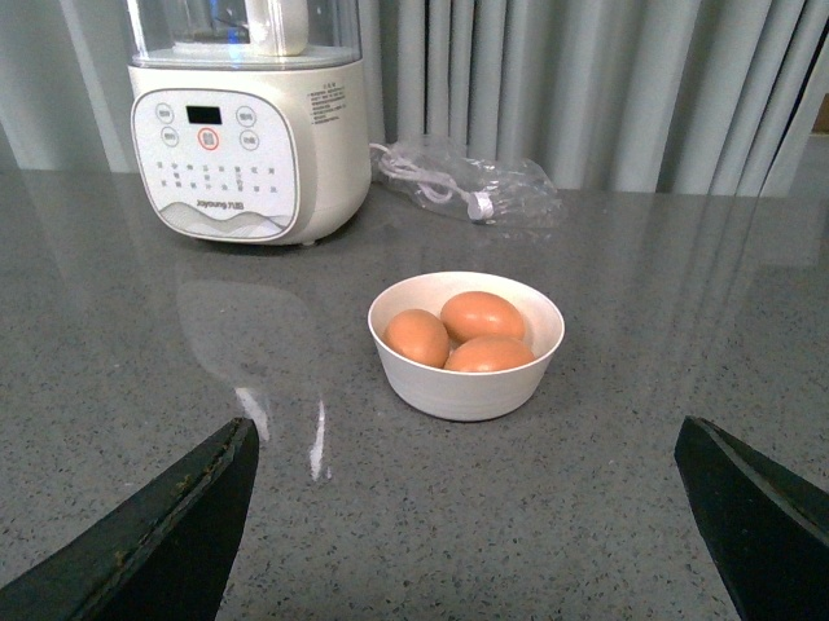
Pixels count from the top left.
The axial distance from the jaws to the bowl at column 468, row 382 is 14 cm.
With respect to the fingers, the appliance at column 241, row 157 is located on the left.
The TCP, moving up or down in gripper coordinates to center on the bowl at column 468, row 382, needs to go 10 cm down.
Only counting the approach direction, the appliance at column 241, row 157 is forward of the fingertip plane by 37 cm.
